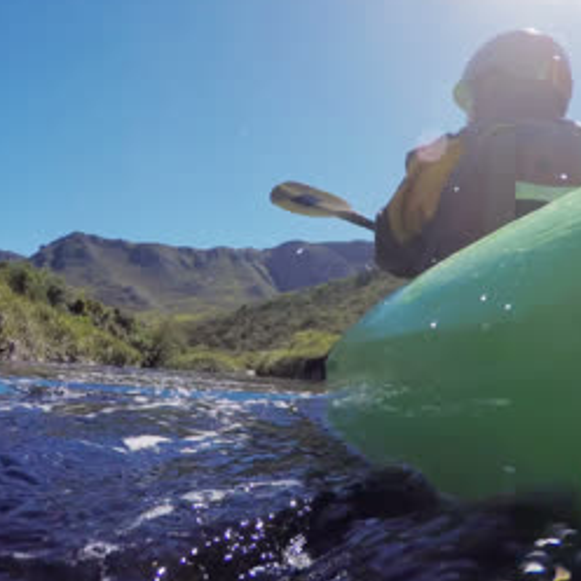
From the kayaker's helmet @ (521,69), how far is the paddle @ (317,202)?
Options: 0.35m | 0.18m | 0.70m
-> 0.70m
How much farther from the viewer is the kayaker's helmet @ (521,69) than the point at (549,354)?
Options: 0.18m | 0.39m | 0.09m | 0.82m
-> 0.82m
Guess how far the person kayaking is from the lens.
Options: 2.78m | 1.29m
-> 1.29m
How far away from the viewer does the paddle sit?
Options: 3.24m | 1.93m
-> 1.93m
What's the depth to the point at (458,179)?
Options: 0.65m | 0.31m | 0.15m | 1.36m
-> 1.36m
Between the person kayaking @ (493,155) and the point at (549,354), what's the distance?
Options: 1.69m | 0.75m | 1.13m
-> 0.75m
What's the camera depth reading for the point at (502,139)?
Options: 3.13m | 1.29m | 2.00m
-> 1.29m
